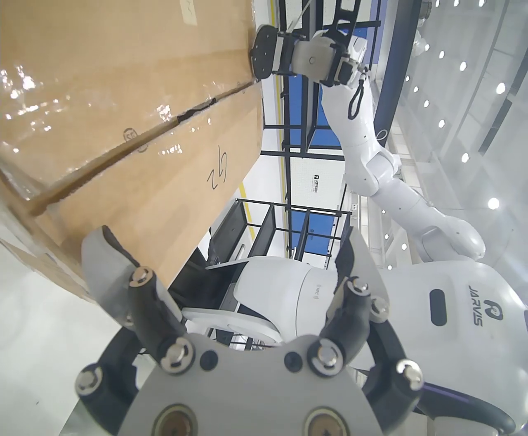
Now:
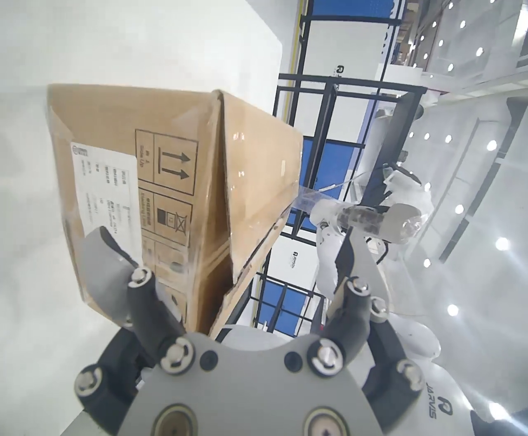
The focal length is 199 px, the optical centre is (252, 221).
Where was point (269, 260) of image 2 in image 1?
[290, 190]
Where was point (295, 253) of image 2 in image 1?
[316, 176]
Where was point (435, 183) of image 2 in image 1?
[471, 61]
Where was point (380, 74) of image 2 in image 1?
out of view
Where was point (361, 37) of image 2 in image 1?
out of view
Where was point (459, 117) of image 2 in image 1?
out of view
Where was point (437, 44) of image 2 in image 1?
out of view
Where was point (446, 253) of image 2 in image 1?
[486, 144]
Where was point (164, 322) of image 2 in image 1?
on the gripper
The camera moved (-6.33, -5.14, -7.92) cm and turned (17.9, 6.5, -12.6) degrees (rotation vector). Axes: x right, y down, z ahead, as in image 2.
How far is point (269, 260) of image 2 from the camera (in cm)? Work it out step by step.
Match in image 1: (290, 190)
Lens distortion: small
Without the rotation = (290, 190) rotated by (-17.9, -6.5, 12.6) degrees = (266, 259)
Disparity in x = 266 - 269 = -3 px, too small to triangulate
Depth by eye ~ 382.7 cm
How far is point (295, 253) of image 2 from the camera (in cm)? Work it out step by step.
Match in image 1: (316, 176)
Lens distortion: small
Without the rotation = (316, 176) rotated by (-17.9, -6.5, 12.6) degrees = (292, 251)
Disparity in x = 292 - 295 = -3 px, too small to triangulate
Depth by eye ~ 361.1 cm
